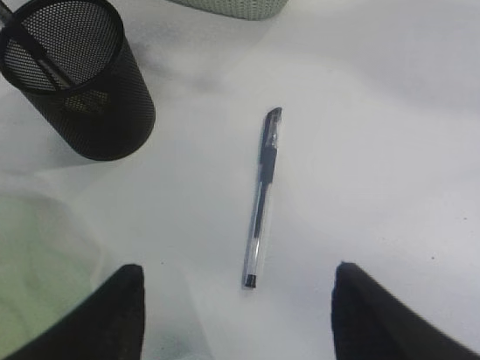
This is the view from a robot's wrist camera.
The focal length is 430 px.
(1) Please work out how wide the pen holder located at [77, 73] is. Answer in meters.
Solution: Around 0.080m.
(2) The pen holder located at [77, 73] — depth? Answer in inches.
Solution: Around 13.8in.
